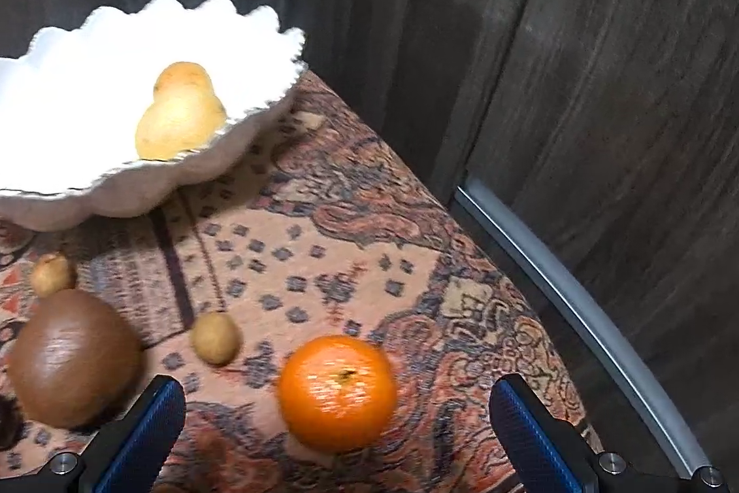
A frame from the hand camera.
**The orange at x=336, y=390 width (cm)? Leave out the unit.**
4.4

**Which one's further back, the white scalloped bowl or the brown kiwi at x=74, y=357?**
white scalloped bowl

**What's the straight distance from the white scalloped bowl at x=38, y=151 over to the brown kiwi at x=74, y=357 (cm)? Leave out the unit.**
21.8

**What's the distance from my viewpoint to the orange at x=336, y=390 (cm)? Leave out the unit.**
13.9

